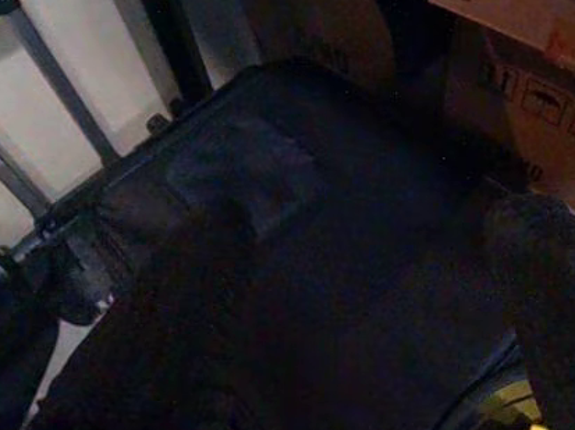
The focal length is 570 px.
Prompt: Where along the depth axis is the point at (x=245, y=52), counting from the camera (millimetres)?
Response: 957

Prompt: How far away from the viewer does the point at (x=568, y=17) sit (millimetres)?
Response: 373

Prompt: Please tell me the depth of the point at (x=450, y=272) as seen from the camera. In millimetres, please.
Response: 529

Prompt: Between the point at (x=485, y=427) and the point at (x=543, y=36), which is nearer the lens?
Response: point at (x=543, y=36)

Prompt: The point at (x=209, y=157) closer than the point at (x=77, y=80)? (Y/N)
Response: Y.

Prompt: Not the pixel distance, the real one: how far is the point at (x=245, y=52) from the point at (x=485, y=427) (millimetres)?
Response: 694

